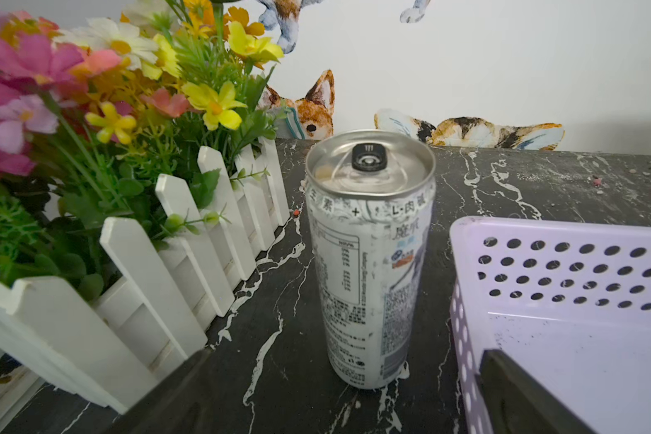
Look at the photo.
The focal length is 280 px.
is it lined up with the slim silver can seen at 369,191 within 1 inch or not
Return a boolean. false
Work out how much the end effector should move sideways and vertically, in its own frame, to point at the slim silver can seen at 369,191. right 0.7 centimetres / up 4.7 centimetres
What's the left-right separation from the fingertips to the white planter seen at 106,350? left 12.1 centimetres
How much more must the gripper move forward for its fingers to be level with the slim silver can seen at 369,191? 3.1 centimetres
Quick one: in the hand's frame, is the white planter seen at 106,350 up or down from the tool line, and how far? down 3.3 centimetres
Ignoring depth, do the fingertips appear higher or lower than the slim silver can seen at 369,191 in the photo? lower
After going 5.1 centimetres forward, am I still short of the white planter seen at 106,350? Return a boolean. false
